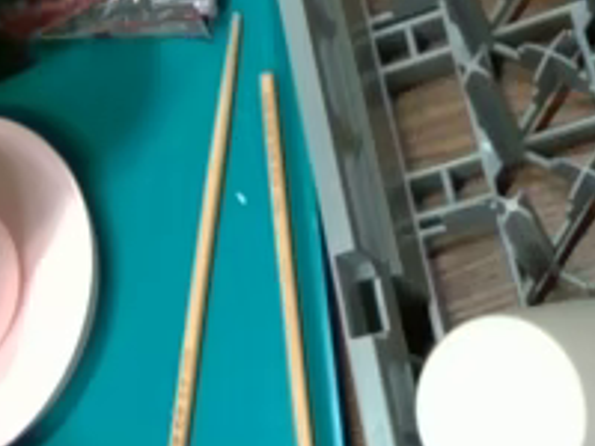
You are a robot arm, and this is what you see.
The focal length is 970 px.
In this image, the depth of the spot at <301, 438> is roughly 40 cm.
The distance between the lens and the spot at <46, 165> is 47 cm.
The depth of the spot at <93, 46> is 51 cm.
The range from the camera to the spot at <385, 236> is 35 cm.
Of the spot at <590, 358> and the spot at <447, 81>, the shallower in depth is the spot at <590, 358>.
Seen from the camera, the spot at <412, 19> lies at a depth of 43 cm.
